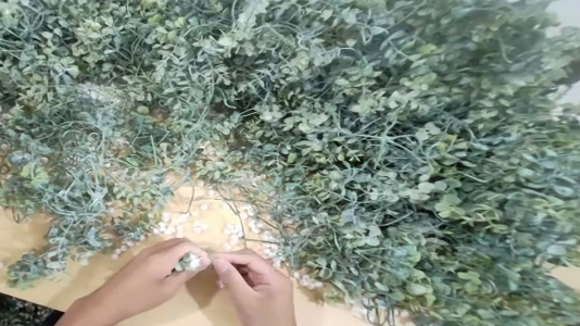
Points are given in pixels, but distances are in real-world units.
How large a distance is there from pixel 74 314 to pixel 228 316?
172 mm

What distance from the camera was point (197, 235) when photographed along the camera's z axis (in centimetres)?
43.2

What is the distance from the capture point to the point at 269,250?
462 mm

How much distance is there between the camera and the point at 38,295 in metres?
0.311

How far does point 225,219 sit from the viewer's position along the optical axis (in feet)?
1.497

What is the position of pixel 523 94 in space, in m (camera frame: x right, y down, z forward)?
(0.238, -0.100, 0.493)

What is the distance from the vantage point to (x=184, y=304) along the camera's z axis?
38.0cm

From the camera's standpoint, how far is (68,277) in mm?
330

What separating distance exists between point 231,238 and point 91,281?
0.601 ft

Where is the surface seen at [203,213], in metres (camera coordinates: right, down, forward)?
(-0.111, 0.089, 0.448)

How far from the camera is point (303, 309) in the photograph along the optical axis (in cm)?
44.8

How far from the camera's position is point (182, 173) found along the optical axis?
1.531 ft

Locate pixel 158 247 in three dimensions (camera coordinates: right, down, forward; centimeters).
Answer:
(-13.1, 11.8, 33.7)

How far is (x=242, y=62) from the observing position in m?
0.483

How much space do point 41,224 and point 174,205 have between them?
0.170 m
